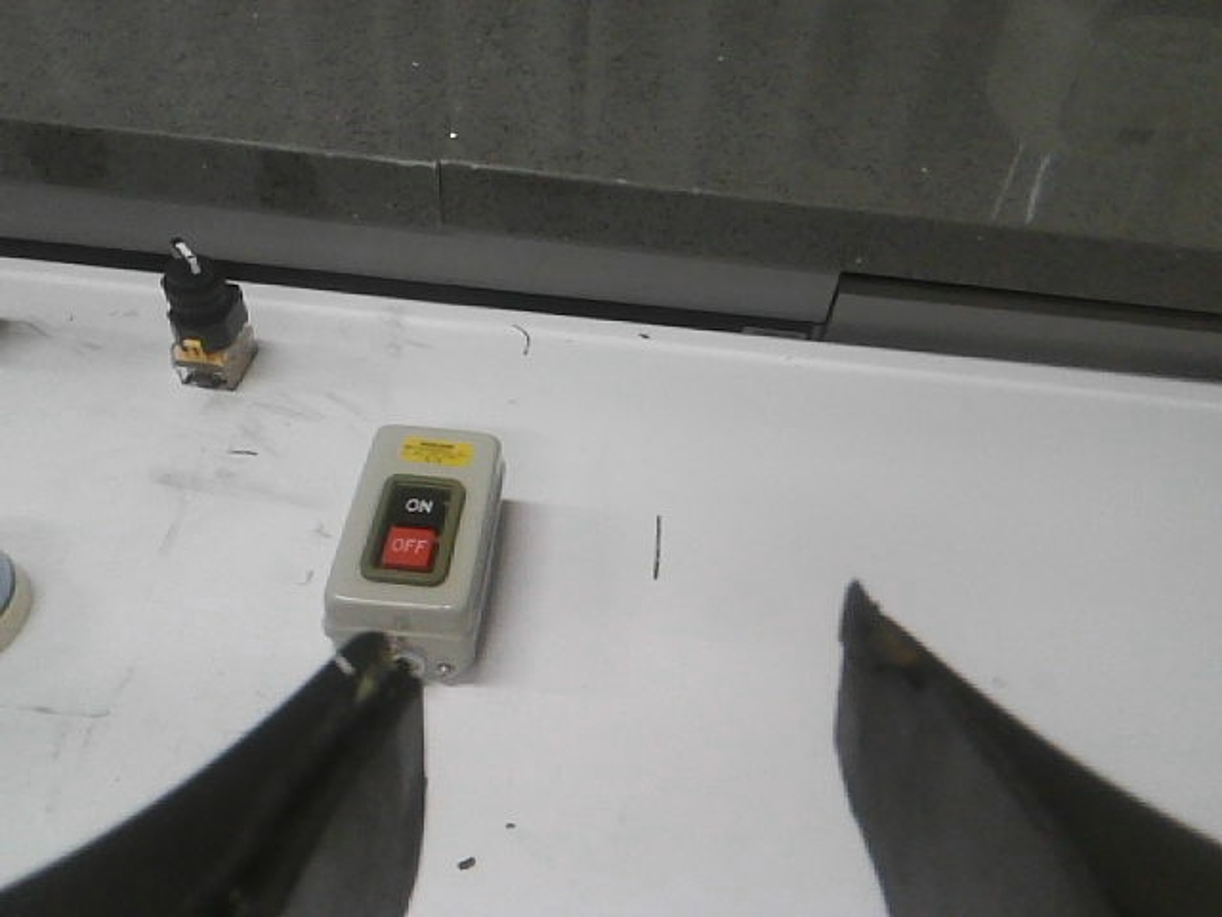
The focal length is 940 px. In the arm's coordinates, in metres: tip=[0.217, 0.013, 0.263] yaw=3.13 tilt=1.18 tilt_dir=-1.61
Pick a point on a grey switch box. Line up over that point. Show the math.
Grey switch box: pixel (417, 551)
Going straight down, the gripper lands: below the picture
Offset right in the picture ≈ -0.069 m
Offset up in the picture ≈ 0.171 m
Picture right, in the arm's axes = (cos(yaw), sin(yaw)) = (cos(3.13), sin(3.13)) = (-1.000, 0.012)
Picture up, in the arm's axes = (-sin(yaw), cos(yaw)) = (-0.012, -1.000)
Move = offset right * picture right + offset up * picture up = -0.069 * (-1.000, 0.012) + 0.171 * (-0.012, -1.000) = (0.067, -0.172) m
New position = tip + move = (0.217, 0.013) + (0.067, -0.172) = (0.284, -0.159) m
Distance to move = sqrt(0.067^2 + (-0.172)^2) = 0.185 m
Lined up before the move (within 0.02 m)? 0.185 >= 0.02, so no
